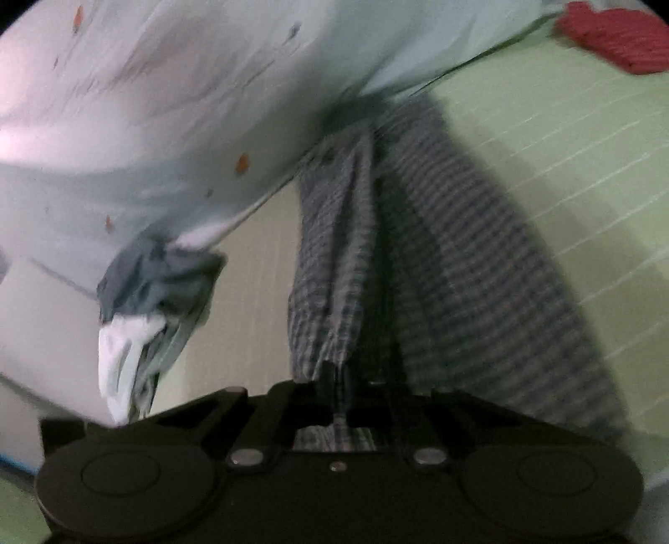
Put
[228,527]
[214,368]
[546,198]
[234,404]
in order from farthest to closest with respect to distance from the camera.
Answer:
[214,368], [546,198], [234,404], [228,527]

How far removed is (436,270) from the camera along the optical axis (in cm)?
20.3

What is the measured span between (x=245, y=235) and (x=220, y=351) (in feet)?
0.490

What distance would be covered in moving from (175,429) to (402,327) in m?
0.162

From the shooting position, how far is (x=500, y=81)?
273 millimetres

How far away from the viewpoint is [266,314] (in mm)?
294

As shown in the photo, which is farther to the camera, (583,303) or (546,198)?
(546,198)

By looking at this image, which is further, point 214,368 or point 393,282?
point 214,368

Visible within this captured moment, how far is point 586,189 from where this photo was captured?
0.176m

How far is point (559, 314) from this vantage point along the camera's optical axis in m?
0.145

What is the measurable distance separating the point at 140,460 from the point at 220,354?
277 millimetres

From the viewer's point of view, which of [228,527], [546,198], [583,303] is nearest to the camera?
[228,527]

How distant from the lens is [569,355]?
13.0 cm

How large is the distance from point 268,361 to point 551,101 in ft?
1.282

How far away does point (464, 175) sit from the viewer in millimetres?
224

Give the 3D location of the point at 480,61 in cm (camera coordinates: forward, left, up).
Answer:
(30.6, -19.1, 31.4)

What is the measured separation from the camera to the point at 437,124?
279 millimetres

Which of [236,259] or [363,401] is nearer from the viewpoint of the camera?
[363,401]

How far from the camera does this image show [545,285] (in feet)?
0.518

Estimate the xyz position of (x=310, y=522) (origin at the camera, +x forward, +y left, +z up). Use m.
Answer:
(0.039, 0.005, -0.036)

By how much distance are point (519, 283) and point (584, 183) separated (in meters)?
0.117

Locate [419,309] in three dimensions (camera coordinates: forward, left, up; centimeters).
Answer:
(20.1, -5.2, -1.2)

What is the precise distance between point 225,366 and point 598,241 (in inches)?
13.56
